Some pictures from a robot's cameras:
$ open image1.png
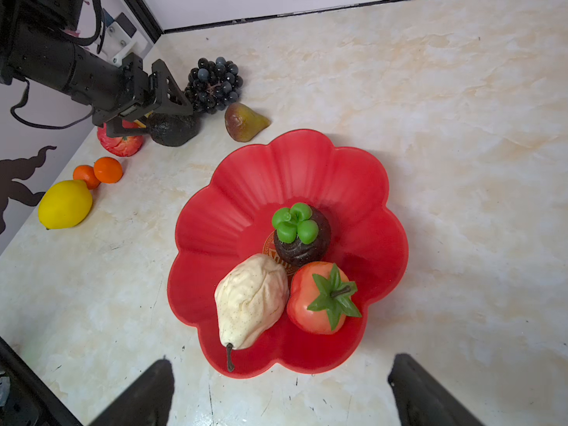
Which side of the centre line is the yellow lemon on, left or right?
left
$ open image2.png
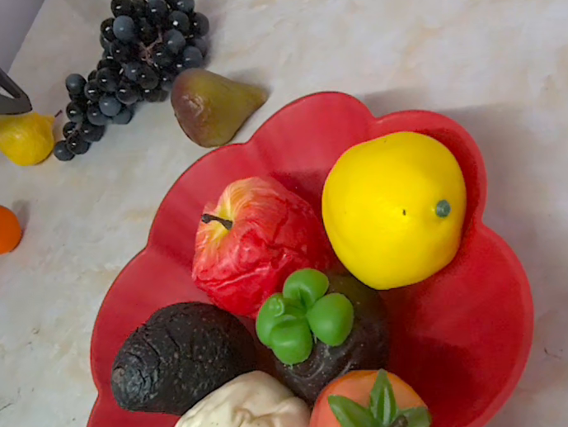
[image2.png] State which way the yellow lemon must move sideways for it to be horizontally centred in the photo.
left
